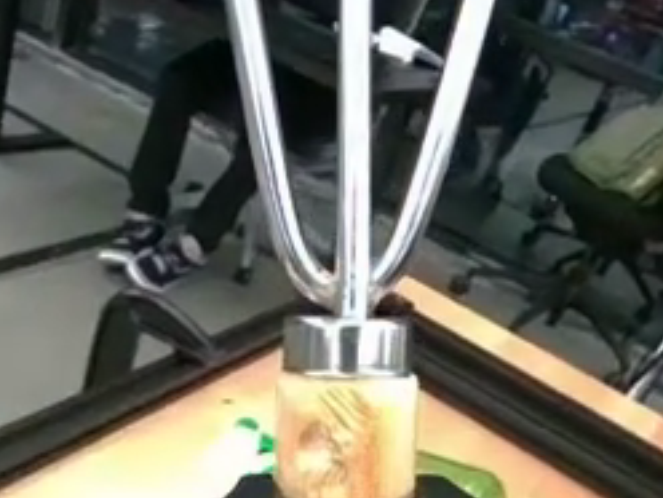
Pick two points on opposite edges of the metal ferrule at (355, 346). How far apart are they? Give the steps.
Actual size: about 1.4 cm
Endpoints: (284, 346), (407, 346)
Apparent size = 407 - 284 = 123 px
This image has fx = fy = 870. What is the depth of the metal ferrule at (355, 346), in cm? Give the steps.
Distance from the camera = focal length * actual size / apparent size = 870 * 1.4 / 123 = 9.9 cm
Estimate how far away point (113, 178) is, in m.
3.073
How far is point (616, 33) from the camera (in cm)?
330.8
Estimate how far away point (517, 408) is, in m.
0.624
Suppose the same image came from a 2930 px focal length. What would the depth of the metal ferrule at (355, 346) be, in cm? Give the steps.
Distance from the camera = focal length * actual size / apparent size = 2930 * 1.4 / 123 = 33.3 cm
